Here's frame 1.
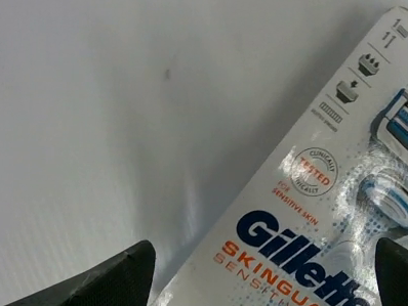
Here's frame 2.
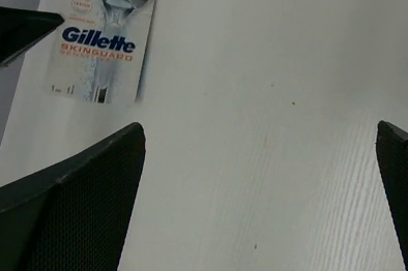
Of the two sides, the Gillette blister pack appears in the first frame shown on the right.
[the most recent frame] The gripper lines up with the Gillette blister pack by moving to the left.
